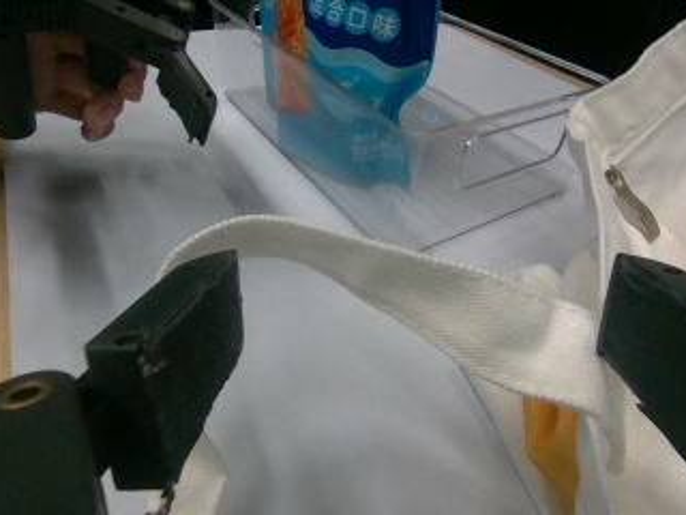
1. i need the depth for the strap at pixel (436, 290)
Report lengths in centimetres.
10.4
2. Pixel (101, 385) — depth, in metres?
0.065
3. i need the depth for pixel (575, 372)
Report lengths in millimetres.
83
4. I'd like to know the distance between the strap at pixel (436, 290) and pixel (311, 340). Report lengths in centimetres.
12.0
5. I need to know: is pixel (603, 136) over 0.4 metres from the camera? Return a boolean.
false
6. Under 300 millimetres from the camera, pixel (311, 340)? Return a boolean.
true
